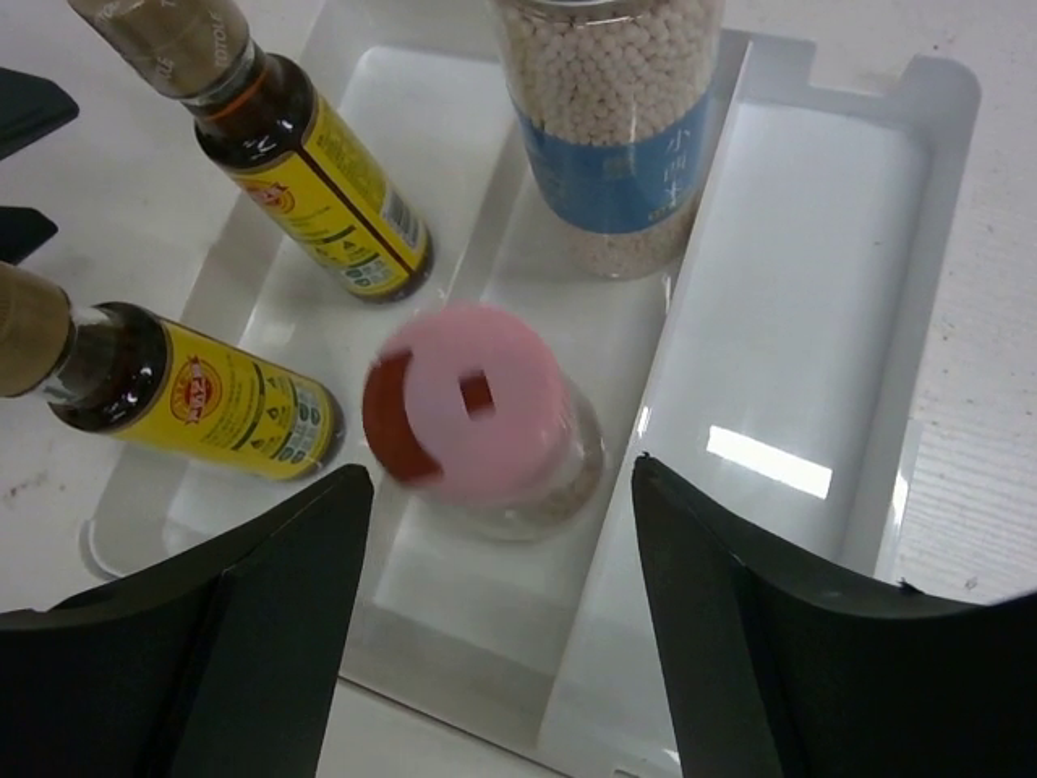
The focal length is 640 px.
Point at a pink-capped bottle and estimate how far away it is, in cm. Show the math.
Position in the image: (477, 420)
Edge pixels: (418, 491), (553, 355)
Size in pixels = sqrt((553 - 418)^2 + (491 - 355)^2) = 192 px
Physical size: about 4.2 cm
Distance from the camera = focal length * physical size / size in pixels = 640 * 4.2 / 192 = 14.0 cm
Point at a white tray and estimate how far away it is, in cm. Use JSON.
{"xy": [520, 644], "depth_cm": 23.3}
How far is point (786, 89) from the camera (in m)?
0.255
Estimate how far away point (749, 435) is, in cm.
23.5
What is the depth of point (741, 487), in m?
0.231
